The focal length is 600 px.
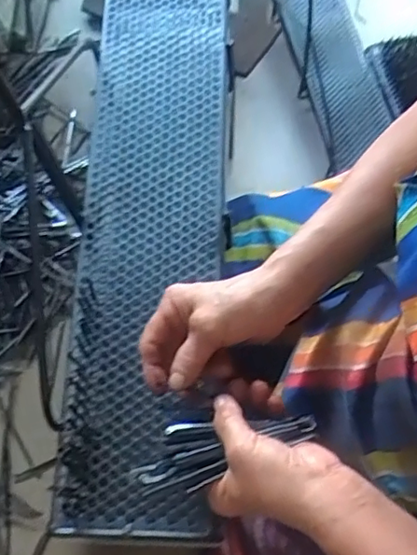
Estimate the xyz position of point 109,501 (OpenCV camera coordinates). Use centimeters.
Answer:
(-8.5, 19.3, 50.7)

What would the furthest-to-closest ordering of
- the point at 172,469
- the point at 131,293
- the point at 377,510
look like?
the point at 131,293 > the point at 172,469 > the point at 377,510

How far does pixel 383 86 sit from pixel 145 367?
1.02 meters

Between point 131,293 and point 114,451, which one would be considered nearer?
point 114,451

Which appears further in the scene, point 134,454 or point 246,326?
point 134,454

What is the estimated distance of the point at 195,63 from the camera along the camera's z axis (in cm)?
67.4

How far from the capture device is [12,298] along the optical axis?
2.153ft

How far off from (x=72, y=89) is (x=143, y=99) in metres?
0.14

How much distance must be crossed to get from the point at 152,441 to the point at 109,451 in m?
0.04

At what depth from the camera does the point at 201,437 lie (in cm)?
44.8

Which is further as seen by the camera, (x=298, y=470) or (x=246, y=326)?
(x=246, y=326)

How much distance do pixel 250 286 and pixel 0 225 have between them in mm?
342

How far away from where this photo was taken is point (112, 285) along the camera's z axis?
1.903 ft

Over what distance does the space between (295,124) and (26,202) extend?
84.3 centimetres

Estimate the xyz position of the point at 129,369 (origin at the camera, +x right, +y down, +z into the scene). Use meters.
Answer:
(-0.073, 0.085, 0.549)

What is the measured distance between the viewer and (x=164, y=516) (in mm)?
497

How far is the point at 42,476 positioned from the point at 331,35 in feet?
3.86

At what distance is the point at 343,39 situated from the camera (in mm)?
1412

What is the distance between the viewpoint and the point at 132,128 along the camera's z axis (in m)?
0.65

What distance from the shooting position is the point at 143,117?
0.65m

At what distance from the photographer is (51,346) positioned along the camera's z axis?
64.9 centimetres

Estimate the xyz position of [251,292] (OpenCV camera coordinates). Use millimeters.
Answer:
(32, 12, 452)

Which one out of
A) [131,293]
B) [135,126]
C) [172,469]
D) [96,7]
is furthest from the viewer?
[96,7]
